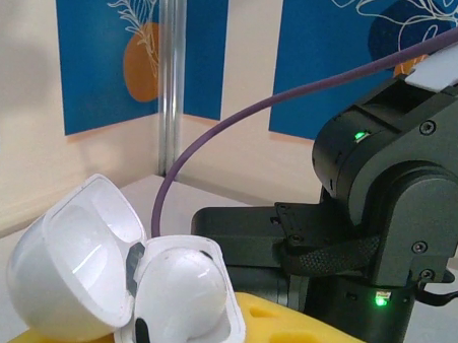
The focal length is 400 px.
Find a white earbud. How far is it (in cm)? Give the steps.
Position in the image: (181, 297)
Opposite edges: (135, 300), (225, 300)
Span in pixels = 225 - 135 = 90 px
Real span: about 1.6 cm
Distance = focal length * real span / span in pixels = 400 * 1.6 / 90 = 7.1 cm
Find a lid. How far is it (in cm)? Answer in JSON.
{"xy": [70, 289], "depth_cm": 6.1}
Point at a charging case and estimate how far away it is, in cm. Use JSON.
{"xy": [79, 260], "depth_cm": 6.7}
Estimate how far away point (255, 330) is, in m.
0.071
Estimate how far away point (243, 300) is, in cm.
8.2
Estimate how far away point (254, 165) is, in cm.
81.6
